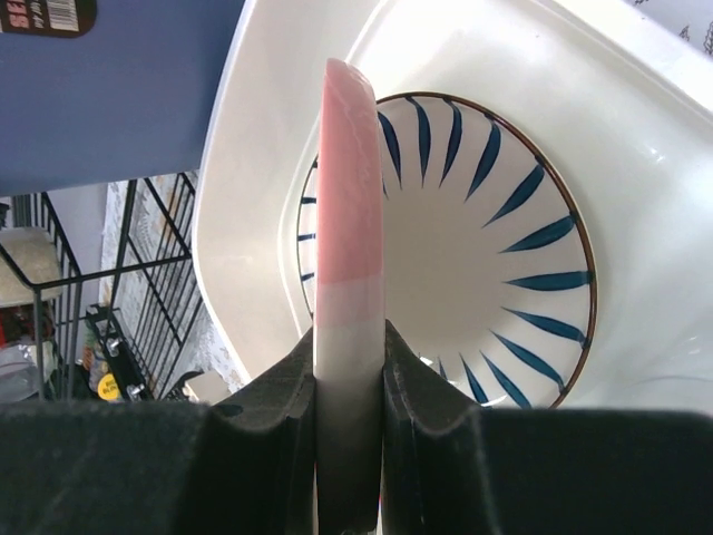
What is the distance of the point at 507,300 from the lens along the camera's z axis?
0.23 metres

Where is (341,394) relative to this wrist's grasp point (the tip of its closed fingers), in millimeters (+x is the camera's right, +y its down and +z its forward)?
(-2, 7, -57)

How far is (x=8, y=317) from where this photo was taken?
0.40m

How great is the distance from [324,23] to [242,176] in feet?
0.36

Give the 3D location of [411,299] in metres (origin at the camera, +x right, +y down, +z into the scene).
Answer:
(0.034, 0.017, 0.272)

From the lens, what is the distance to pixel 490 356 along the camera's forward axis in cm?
24.0

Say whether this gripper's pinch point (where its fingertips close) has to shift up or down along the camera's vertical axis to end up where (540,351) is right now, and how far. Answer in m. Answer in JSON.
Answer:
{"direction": "down", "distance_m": 0.020}

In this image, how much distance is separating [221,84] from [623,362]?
0.807 ft

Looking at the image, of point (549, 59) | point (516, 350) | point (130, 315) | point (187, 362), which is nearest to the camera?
point (549, 59)

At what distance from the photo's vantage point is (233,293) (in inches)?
12.74

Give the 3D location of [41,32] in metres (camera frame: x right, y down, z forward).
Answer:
(-0.132, -0.100, 0.182)

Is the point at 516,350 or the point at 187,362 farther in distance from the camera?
the point at 187,362

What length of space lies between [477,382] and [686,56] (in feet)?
0.62

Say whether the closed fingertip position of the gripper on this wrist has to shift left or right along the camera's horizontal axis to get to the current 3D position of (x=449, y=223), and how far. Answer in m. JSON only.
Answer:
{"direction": "right", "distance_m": 0.052}

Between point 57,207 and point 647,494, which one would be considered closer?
point 647,494

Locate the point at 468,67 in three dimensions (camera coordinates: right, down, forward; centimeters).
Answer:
(5.4, -9.9, 21.1)

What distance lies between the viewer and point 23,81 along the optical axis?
18.5 centimetres

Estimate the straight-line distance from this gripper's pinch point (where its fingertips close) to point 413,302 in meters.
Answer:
0.13

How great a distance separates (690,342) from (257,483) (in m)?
0.19

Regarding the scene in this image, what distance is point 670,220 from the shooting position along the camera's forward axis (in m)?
0.17

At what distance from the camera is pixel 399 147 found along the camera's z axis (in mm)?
250

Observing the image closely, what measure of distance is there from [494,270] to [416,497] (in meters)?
0.18

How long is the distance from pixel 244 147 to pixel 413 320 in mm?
152

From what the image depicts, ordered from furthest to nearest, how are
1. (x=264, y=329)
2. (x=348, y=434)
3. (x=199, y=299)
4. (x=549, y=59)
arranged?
(x=199, y=299) > (x=264, y=329) > (x=549, y=59) > (x=348, y=434)

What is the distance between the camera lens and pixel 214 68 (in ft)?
0.81

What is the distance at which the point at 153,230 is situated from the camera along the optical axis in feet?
1.85

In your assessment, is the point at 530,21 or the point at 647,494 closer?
the point at 647,494
